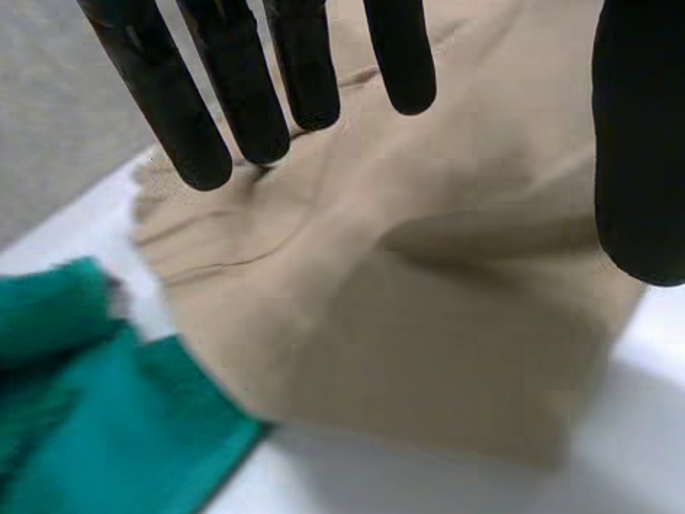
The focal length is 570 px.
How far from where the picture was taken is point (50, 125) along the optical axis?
0.66 metres

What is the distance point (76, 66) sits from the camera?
2.136 ft

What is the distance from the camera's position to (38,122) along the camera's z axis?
0.65 metres

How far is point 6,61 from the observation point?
621 mm

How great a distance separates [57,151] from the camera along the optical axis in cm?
66.6

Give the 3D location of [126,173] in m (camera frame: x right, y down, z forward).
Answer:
(-0.245, -0.096, 0.667)

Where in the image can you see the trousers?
[399, 317]

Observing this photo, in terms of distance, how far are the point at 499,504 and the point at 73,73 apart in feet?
2.12

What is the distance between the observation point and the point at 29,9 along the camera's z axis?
2.027 feet

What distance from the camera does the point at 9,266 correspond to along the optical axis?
0.61 metres

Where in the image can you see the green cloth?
(52, 431)

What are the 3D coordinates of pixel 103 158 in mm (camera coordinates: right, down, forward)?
(-281, -117, 690)

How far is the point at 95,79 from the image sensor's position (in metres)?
0.66
